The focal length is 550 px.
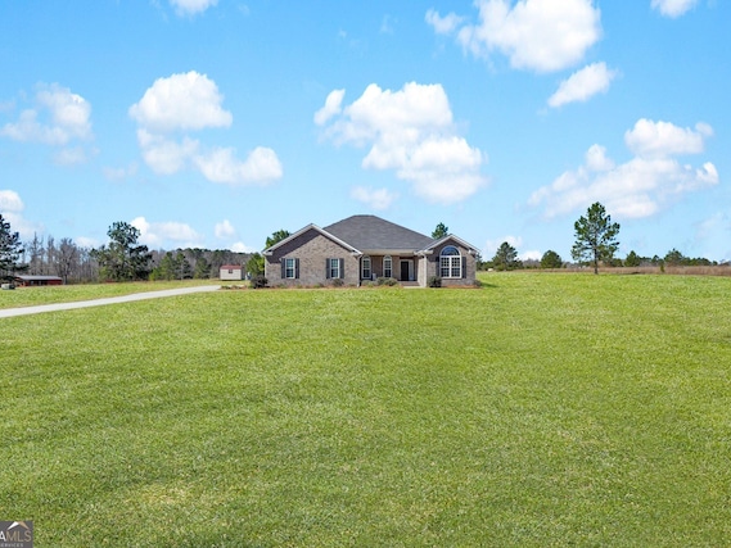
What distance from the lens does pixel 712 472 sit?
8.77 metres

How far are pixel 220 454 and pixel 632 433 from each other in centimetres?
757

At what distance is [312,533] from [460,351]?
34.2 feet

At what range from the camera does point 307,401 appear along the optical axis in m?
11.9

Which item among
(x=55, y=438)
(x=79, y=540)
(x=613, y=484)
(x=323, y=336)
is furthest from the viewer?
(x=323, y=336)

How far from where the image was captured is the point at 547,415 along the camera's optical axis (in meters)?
11.2

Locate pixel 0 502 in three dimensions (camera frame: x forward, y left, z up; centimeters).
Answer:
(768, 513, -322)

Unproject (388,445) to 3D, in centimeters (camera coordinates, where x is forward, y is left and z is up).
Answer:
(951, -40, -299)

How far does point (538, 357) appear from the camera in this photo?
52.3ft

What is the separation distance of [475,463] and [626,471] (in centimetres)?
237

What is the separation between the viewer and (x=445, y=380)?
13.5 metres

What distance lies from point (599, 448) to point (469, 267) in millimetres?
28928

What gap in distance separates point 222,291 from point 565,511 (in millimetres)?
27103

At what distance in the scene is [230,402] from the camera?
1184cm

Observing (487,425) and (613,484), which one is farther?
(487,425)

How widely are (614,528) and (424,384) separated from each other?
6352 millimetres

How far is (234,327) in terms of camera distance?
2028cm

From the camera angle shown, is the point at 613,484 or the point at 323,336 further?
the point at 323,336

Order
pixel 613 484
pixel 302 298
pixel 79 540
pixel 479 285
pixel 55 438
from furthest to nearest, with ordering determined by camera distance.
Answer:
1. pixel 479 285
2. pixel 302 298
3. pixel 55 438
4. pixel 613 484
5. pixel 79 540

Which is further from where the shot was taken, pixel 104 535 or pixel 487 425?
pixel 487 425

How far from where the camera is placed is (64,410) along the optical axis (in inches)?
451

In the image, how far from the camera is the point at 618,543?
22.1 feet

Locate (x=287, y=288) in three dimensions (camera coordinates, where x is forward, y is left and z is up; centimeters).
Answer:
(3603, 516, -94)
